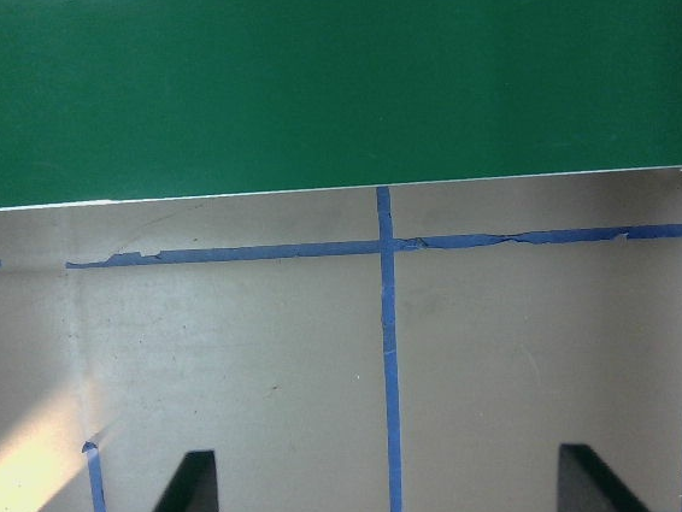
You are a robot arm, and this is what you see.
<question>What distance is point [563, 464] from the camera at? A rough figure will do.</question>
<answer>approximately 14 centimeters</answer>
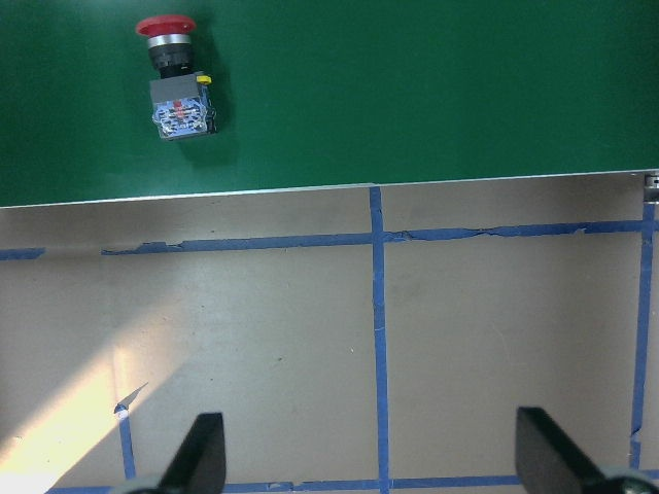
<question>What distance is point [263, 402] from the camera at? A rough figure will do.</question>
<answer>approximately 45 centimeters</answer>
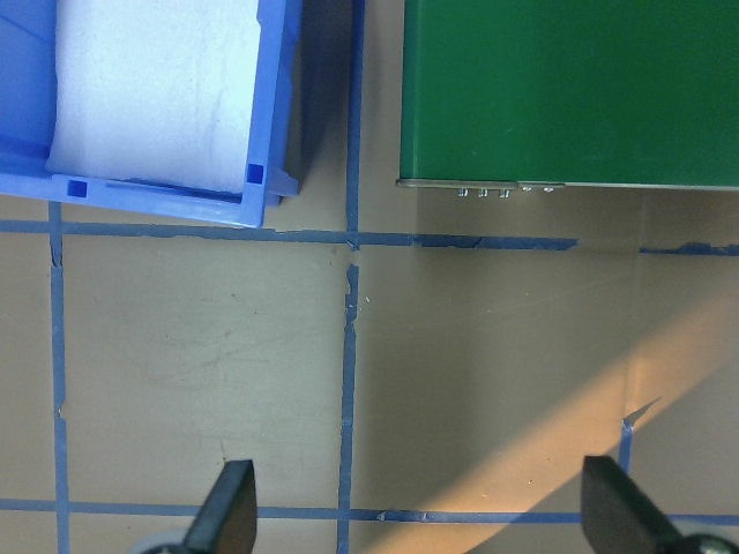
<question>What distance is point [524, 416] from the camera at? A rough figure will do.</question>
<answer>approximately 46 centimeters</answer>
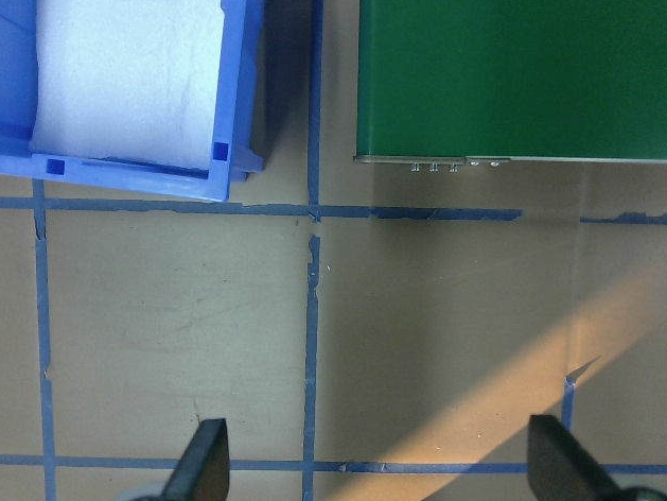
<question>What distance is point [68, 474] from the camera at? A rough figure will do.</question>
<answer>approximately 46 centimeters</answer>
